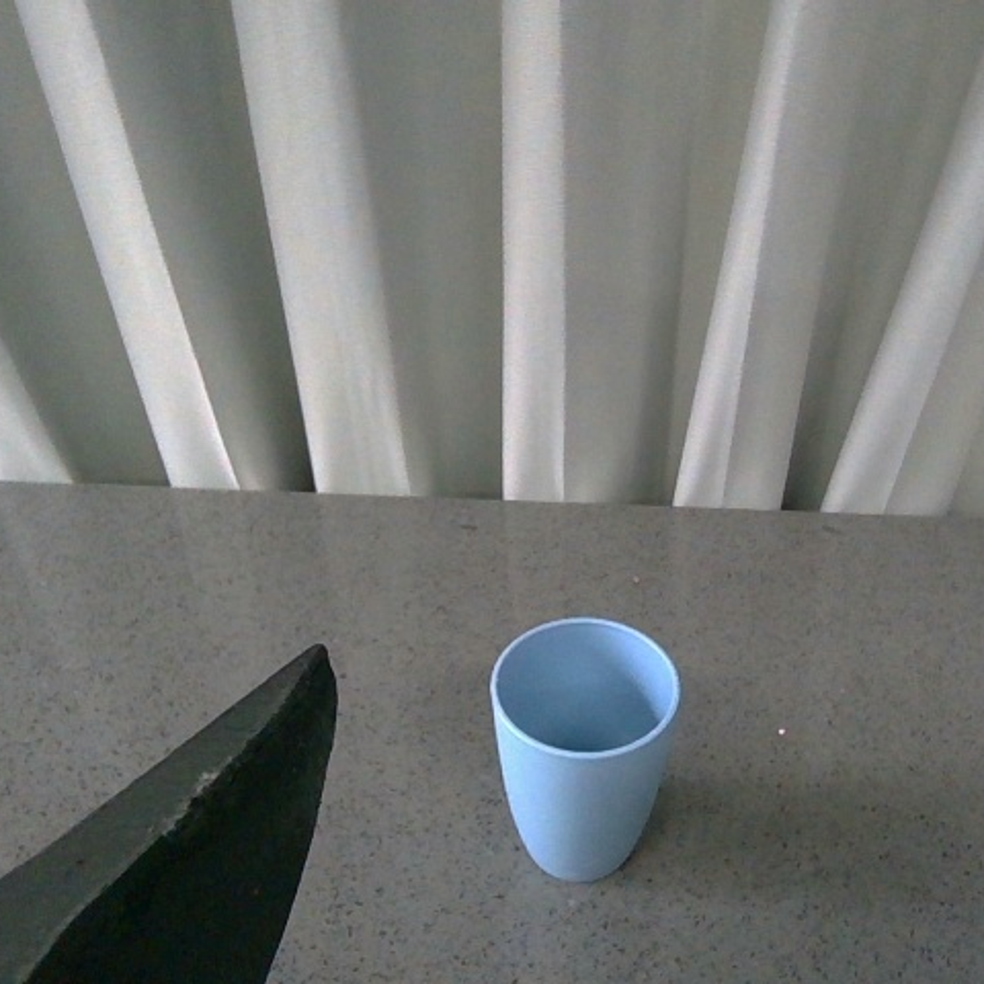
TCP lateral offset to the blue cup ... left: 11mm
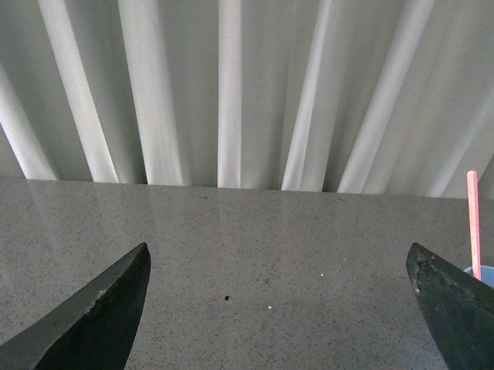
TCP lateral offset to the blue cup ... right: 260mm
